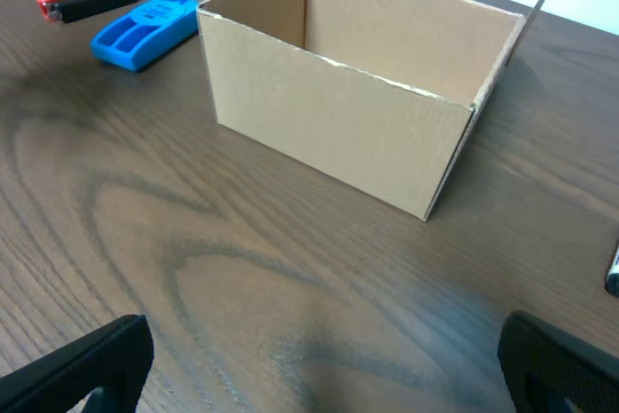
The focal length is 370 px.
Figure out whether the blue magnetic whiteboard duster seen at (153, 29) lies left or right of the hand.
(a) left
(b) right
(a)

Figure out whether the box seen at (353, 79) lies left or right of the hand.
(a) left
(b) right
(b)

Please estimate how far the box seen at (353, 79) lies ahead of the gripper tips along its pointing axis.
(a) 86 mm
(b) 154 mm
(b)

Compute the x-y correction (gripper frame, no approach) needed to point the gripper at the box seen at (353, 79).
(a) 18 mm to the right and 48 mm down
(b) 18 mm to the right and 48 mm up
(b)

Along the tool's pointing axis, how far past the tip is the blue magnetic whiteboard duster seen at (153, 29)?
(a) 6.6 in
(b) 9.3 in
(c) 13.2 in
(c)

